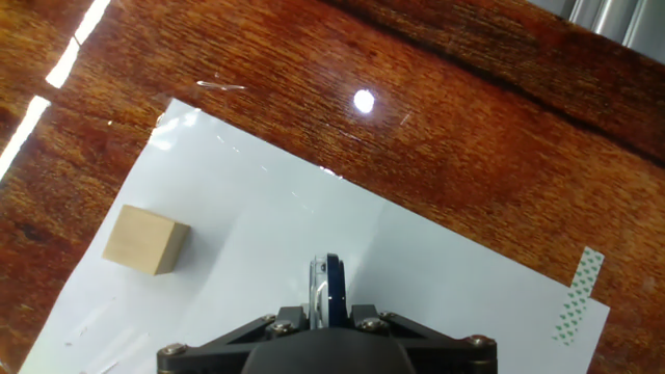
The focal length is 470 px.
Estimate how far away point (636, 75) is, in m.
0.311
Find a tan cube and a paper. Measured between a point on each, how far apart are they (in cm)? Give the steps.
Tan cube: at (147, 239), depth ≈ 25.4 cm
Paper: at (271, 211), depth ≈ 28.8 cm
Offset in the image plane ≈ 6.4 cm
Depth offset = 28.8 − 25.4 = 3.4 cm
Distance = √(offset in the image plane² + depth offset²) = √(6.4² + 3.4²) = 7.2 cm
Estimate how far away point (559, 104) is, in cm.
30.6
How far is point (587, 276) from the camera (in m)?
0.289
